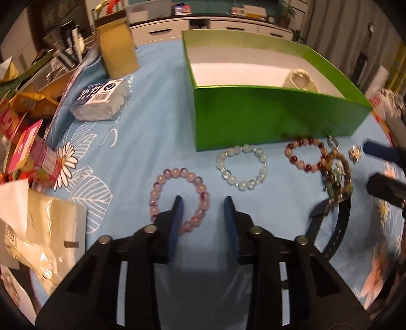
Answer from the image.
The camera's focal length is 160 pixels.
does the green box @ [266, 114] sit closer to the lens than the blue floral tabletop @ [142, 142] does
Write 1 for yes and 0 for no.
=> 1
Give me the direct distance from point [100, 66] to point [298, 148]. (in cm) A rough figure will do.
=> 35
Which is further off, point [324, 181] or point [169, 48]?
=> point [169, 48]
Roughly how far is the blue floral tabletop @ [142, 142] from the green box @ [266, 114] in the actual scene, in cm? A rough figure will do.
=> 13
How far is point [247, 220] from where the picture was taken, in cm? A rough figure will do.
=> 9
Find the depth of point [100, 66]. (in cm) A rough figure will do.
=> 21
Out of point [111, 42] and point [191, 255], which one is the farther away?
=> point [111, 42]
